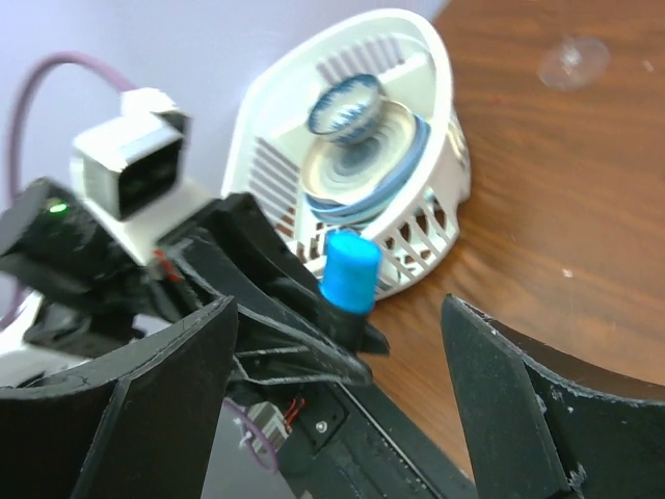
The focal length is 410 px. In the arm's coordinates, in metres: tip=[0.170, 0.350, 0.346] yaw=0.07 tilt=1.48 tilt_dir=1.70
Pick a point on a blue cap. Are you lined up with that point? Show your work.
Blue cap: pixel (349, 283)
Going straight down, the gripper lands at: (540, 437)
Offset right in the picture ≈ -0.010 m
Offset up in the picture ≈ 0.024 m
Picture right, in the arm's axes = (cos(yaw), sin(yaw)) = (cos(0.07), sin(0.07)) = (0.998, 0.070)
Picture up, in the arm's axes = (-sin(yaw), cos(yaw)) = (-0.070, 0.998)
Move = offset right · picture right + offset up · picture up = -0.010 · (0.998, 0.070) + 0.024 · (-0.070, 0.998) = (-0.012, 0.023) m
New position = tip + move = (0.170, 0.350) + (-0.012, 0.023) = (0.158, 0.373) m
Length of the move = √((-0.012)² + 0.023²) = 0.026 m
Lined up (within 0.02 m)? 0.026 ≥ 0.02, so no
